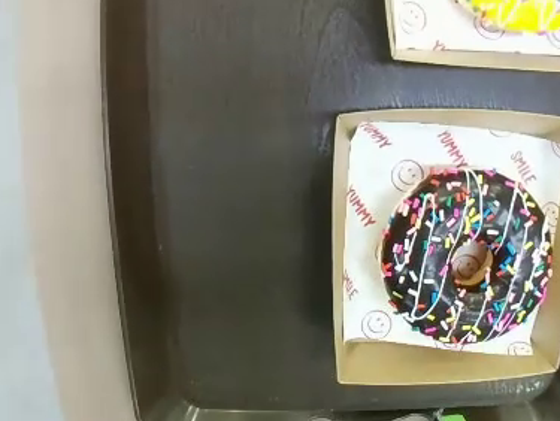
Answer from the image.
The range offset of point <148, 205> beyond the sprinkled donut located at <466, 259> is 1.8 in.
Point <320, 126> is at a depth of 11.8 in.
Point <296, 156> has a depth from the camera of 11.9 in.
